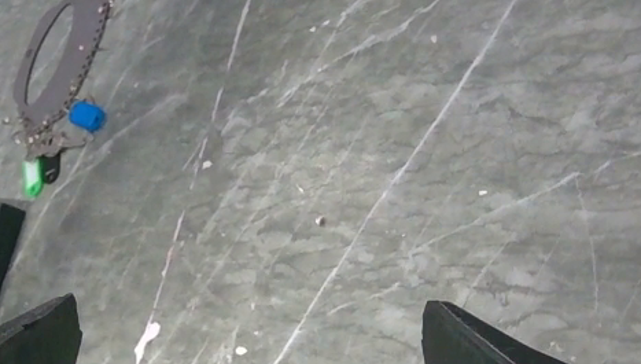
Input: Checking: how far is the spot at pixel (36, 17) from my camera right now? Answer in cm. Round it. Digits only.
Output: 65
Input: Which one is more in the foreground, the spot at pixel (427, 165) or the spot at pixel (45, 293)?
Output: spot at pixel (427, 165)
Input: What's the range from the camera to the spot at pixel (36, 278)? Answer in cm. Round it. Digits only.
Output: 49
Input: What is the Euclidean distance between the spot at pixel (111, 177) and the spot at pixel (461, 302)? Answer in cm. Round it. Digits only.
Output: 31
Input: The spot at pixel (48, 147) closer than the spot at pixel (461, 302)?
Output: Nope
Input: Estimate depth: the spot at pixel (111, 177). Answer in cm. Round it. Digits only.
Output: 49
